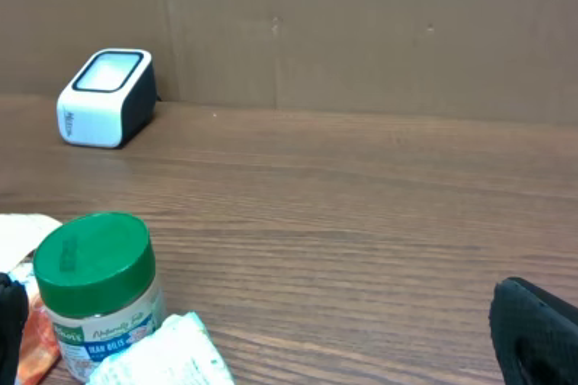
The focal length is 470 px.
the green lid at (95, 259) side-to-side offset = Left 0.10 m.
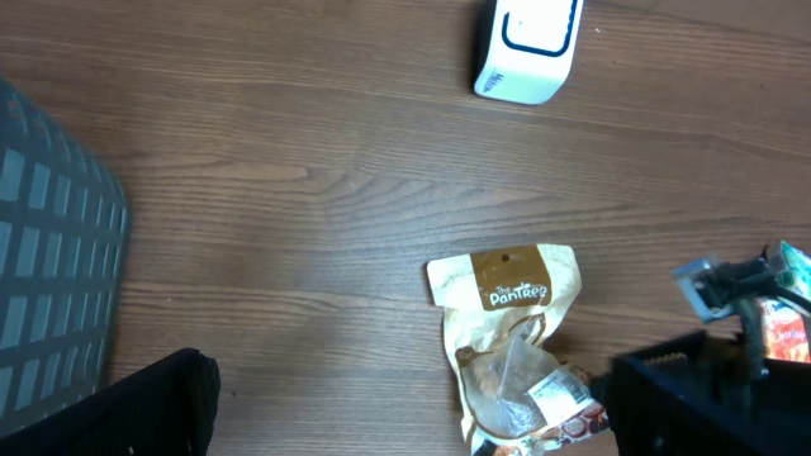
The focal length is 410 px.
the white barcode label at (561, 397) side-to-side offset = Right 0.14 m.
